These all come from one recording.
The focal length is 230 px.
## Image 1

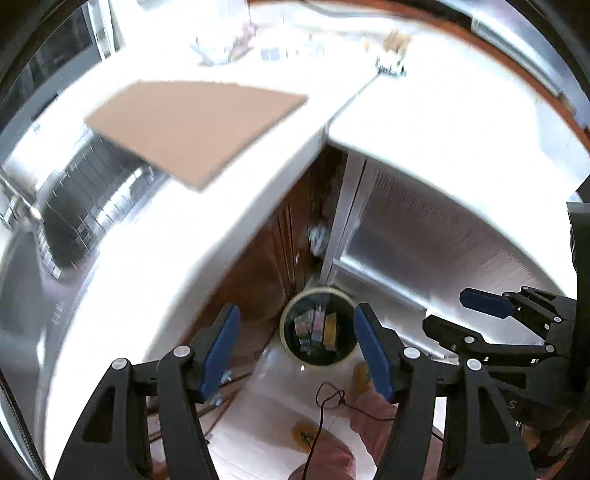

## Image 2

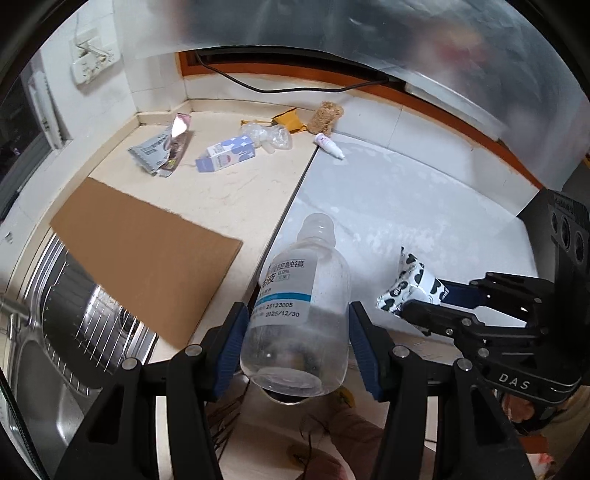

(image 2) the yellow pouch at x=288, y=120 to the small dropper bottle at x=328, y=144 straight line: 0.103 m
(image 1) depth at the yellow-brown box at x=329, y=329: 0.679 m
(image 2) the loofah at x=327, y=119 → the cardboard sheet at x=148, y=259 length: 0.398 m
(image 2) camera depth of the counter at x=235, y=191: 0.345 m
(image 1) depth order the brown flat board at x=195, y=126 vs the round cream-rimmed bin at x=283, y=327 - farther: the round cream-rimmed bin
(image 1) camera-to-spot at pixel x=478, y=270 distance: 0.238 m
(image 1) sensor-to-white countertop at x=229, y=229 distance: 0.149 m
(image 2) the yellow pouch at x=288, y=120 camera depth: 0.412 m
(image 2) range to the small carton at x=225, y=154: 0.353 m
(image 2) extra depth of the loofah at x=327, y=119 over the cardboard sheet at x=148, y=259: 0.115 m
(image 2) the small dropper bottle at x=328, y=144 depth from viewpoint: 0.392 m
